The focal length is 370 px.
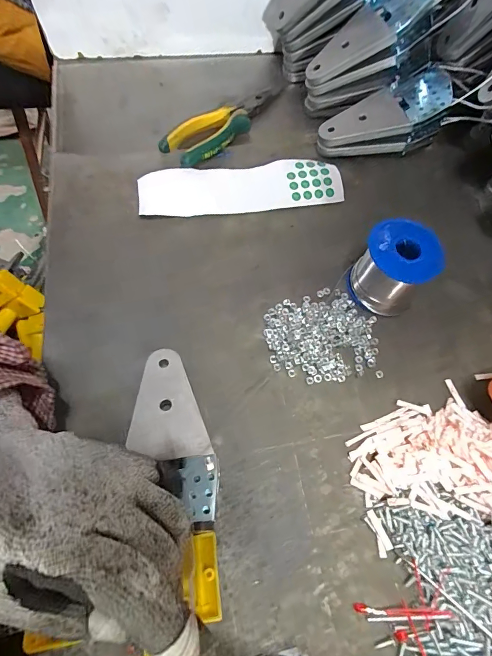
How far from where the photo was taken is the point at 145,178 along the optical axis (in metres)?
0.40

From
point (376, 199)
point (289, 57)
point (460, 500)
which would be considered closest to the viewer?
point (460, 500)

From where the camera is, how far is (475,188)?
440 millimetres

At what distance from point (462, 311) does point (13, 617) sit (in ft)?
1.31

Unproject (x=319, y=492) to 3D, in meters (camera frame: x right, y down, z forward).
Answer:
(0.058, 0.129, 0.293)

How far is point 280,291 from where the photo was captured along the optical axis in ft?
1.19

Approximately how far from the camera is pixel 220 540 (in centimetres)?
27.4

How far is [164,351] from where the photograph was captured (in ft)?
1.04

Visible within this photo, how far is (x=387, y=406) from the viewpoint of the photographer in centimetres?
32.1

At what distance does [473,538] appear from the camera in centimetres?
27.3

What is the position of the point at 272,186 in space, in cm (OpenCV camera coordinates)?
(2.9, -15.5, 40.8)

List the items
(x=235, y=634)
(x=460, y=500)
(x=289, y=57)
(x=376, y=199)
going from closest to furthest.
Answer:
1. (x=235, y=634)
2. (x=460, y=500)
3. (x=376, y=199)
4. (x=289, y=57)

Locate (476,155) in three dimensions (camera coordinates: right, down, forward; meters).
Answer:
(0.279, -0.208, 0.450)

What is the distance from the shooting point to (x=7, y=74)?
2.842 ft

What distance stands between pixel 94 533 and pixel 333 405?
8.75 inches

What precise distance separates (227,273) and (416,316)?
188mm

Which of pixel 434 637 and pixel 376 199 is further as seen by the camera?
pixel 376 199

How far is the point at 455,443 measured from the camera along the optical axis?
0.934 ft

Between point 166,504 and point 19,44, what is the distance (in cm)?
102.0

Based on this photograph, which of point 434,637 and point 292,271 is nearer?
point 434,637

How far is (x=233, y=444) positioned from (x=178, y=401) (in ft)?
0.19

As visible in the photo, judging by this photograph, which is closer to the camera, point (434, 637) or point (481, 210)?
point (434, 637)

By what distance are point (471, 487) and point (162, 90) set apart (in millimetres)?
535
